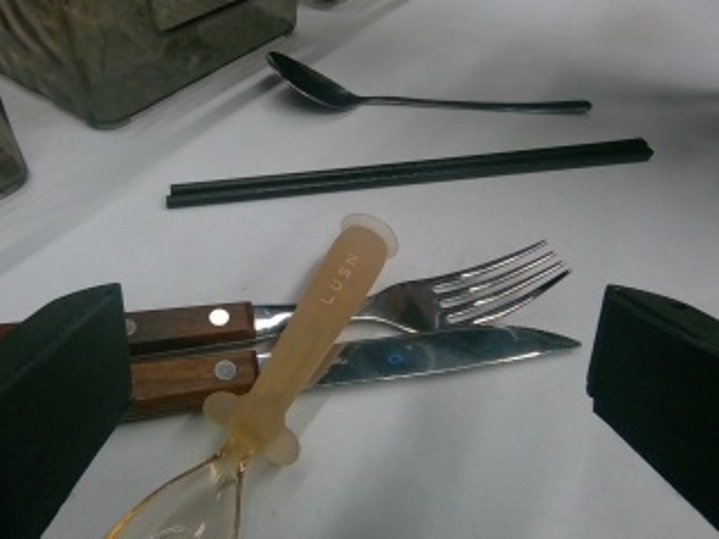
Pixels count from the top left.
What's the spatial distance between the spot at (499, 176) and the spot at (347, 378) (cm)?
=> I'd say 13.6 cm.
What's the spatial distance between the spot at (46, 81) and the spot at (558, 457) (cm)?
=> I'd say 24.5 cm.
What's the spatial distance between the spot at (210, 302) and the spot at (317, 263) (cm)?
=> I'd say 4.1 cm.
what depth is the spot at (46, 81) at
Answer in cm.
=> The camera is 20.2 cm from the spot at (46, 81).
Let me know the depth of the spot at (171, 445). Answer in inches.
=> Estimated at 5.0 in.
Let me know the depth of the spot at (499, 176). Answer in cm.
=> Around 23.3 cm.
